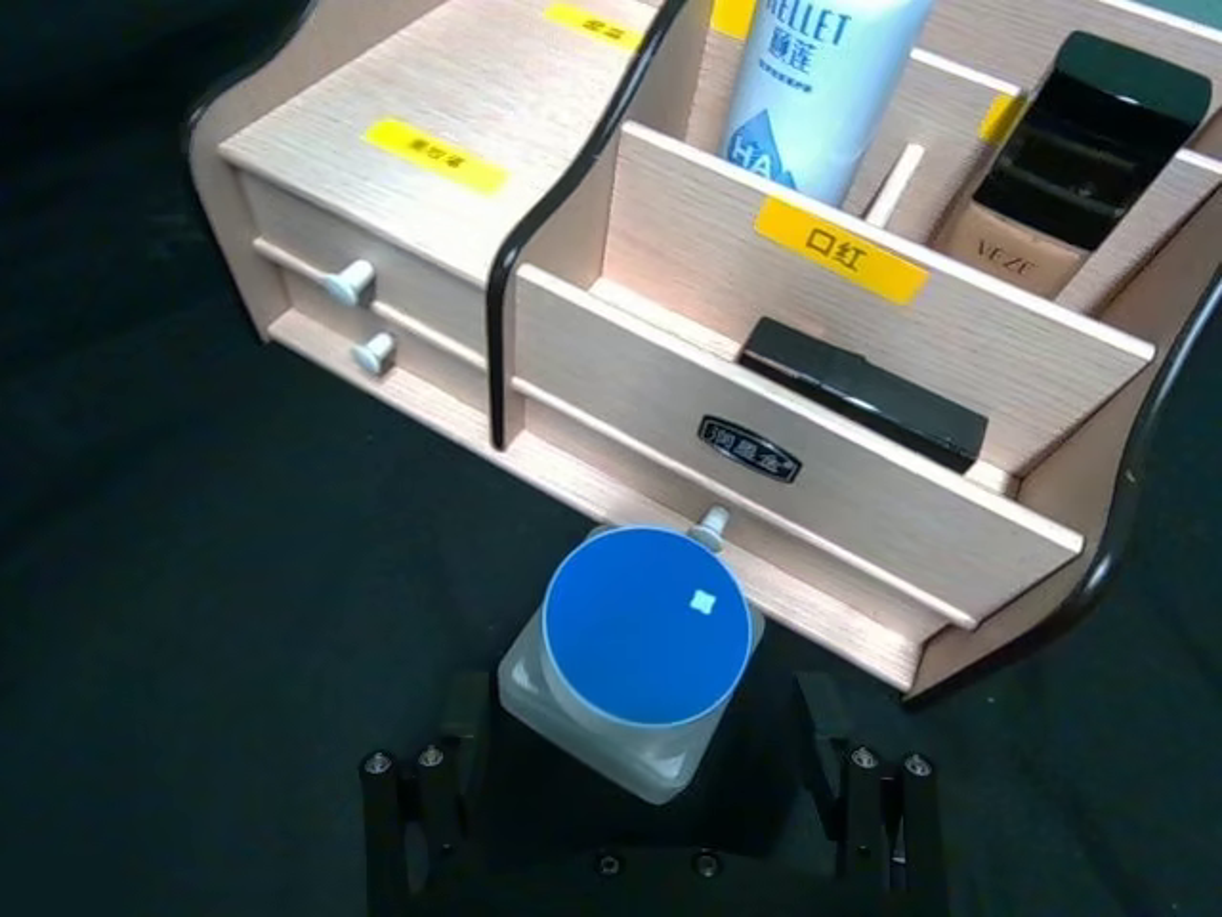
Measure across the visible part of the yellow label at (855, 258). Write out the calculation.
Physical size ≈ 5.0 cm
Edges: (760, 210), (918, 291)
Size in pixels = √((918 - 760)² + (291 - 210)²) = 178 px
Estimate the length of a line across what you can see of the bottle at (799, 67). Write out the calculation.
Physical size ≈ 4.1 cm
Edges: (747, 45), (884, 104)
Size in pixels = √((884 - 747)² + (104 - 45)²) = 149 px
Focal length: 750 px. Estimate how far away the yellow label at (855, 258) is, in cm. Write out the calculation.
Distance = focal length · physical size / size in pixels = 750 · 5.0 / 178 = 21.1 cm
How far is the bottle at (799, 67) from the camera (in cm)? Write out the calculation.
Distance = focal length · physical size / size in pixels = 750 · 4.1 / 149 = 20.6 cm
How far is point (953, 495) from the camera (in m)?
0.182
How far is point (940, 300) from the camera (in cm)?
21.0
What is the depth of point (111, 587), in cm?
23.6
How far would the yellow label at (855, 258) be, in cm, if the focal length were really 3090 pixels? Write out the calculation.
Distance = focal length · physical size / size in pixels = 3090 · 5.0 / 178 = 86.8 cm
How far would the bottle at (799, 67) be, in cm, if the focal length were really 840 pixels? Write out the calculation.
Distance = focal length · physical size / size in pixels = 840 · 4.1 / 149 = 23.1 cm
